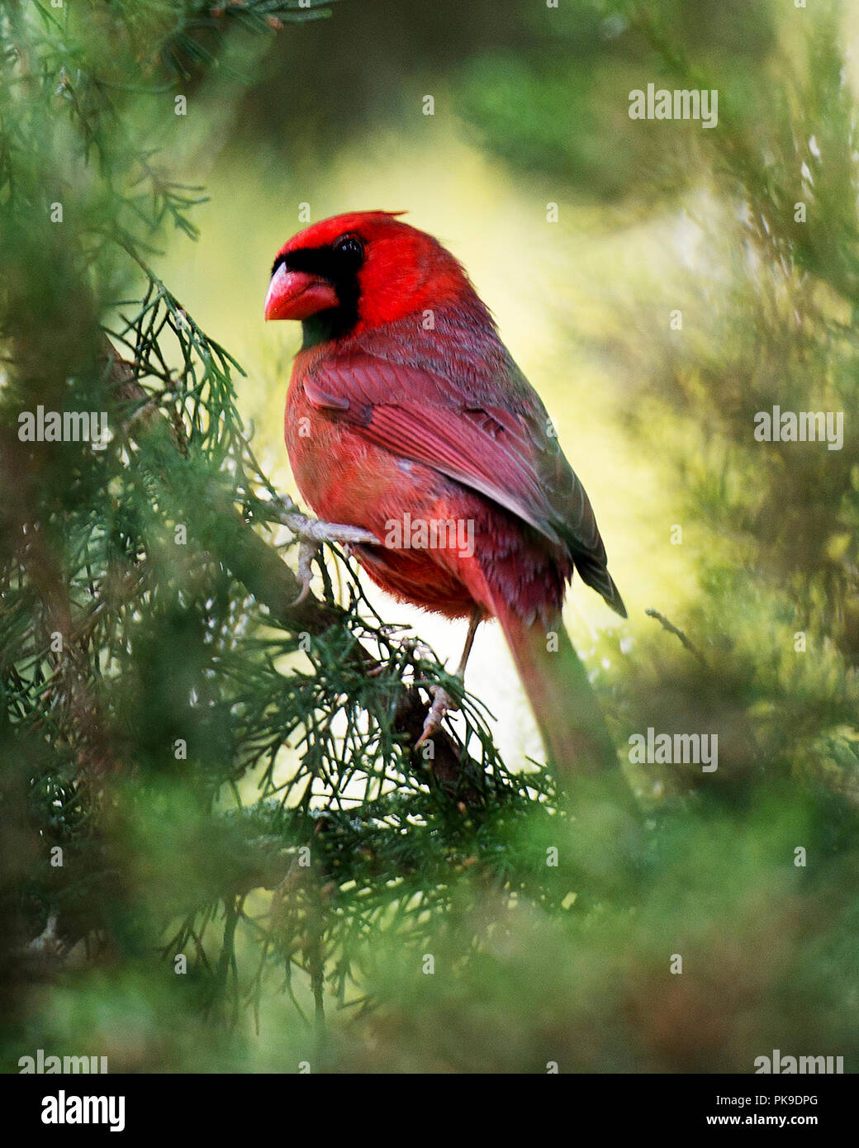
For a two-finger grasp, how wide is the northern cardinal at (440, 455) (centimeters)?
Side to side, the width of the northern cardinal at (440, 455) is about 7.4 cm.
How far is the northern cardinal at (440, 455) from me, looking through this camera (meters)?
The estimated depth of the northern cardinal at (440, 455) from the camera is 0.502 m.
